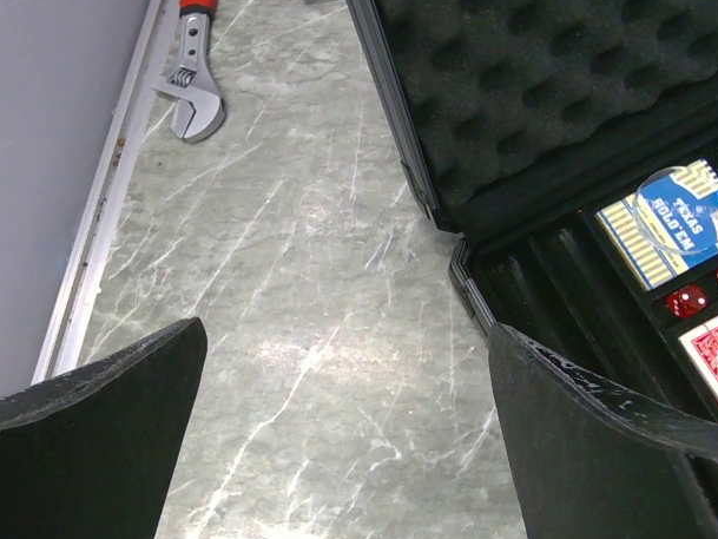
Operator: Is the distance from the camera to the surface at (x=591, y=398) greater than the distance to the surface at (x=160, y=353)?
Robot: nope
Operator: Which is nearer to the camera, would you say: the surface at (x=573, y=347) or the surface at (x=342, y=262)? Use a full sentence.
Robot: Between the surface at (x=573, y=347) and the surface at (x=342, y=262), the lens is nearest to the surface at (x=573, y=347).
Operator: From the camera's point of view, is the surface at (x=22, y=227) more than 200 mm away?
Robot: yep
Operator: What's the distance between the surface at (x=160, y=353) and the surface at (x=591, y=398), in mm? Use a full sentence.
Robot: The Euclidean distance from the surface at (x=160, y=353) to the surface at (x=591, y=398) measures 91 mm.
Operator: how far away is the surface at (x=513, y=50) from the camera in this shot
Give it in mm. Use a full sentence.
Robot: The distance from the camera to the surface at (x=513, y=50) comes out to 299 mm.
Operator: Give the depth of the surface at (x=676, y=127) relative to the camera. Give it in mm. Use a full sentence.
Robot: In camera coordinates, the surface at (x=676, y=127) has a depth of 342 mm.
